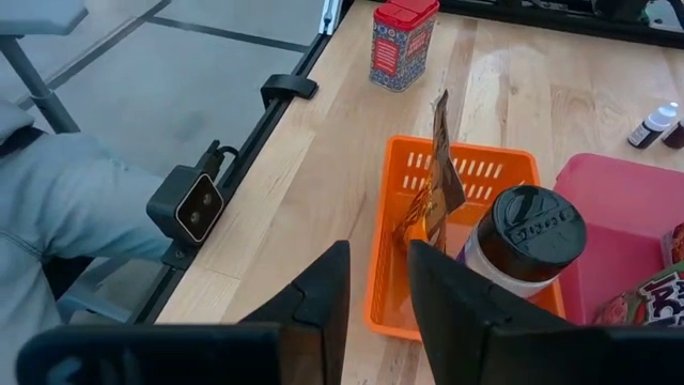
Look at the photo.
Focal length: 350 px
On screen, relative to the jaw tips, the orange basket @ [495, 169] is higher.
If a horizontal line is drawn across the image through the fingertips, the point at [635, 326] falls below it.
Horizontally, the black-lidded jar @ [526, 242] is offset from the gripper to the right.
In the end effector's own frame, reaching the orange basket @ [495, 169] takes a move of 10.8 centimeters to the right, 2.1 centimeters down and 16.6 centimeters forward.
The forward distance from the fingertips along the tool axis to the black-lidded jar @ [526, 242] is 3.8 centimeters.
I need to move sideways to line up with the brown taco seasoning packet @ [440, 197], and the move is 3.9 centimeters to the right.
